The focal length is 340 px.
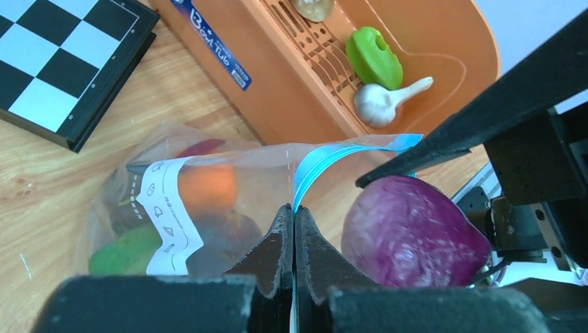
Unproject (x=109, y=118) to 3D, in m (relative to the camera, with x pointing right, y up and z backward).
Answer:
(-0.183, 0.048, -0.339)

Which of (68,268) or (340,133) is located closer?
(340,133)

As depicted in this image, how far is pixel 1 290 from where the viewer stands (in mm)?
270

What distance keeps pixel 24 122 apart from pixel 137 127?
0.303 ft

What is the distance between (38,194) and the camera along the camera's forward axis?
0.975 feet

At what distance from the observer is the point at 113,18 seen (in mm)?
329

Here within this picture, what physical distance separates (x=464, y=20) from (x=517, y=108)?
1.092 ft

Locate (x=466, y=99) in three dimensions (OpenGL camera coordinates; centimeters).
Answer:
(19.8, 7.7, -38.8)

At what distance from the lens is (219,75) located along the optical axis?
35.4 cm

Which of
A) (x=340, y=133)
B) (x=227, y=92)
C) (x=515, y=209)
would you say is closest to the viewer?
(x=340, y=133)

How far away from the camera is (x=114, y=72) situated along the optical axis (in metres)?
0.316

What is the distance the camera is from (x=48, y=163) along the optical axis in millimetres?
306

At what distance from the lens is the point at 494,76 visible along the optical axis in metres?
0.376

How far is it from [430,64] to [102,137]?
1.310 ft

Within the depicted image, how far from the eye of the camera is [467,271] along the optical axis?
131 millimetres

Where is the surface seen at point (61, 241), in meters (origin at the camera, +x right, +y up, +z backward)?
(-0.204, -0.066, -0.296)

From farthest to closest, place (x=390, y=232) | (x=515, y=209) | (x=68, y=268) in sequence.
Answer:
1. (x=515, y=209)
2. (x=68, y=268)
3. (x=390, y=232)

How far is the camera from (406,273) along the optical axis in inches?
5.10

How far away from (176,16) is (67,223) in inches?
8.64

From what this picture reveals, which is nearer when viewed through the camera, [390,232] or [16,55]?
[390,232]

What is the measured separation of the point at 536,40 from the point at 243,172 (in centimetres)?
66.3

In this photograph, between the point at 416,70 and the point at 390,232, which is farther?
the point at 416,70

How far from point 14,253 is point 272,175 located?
10.11 inches
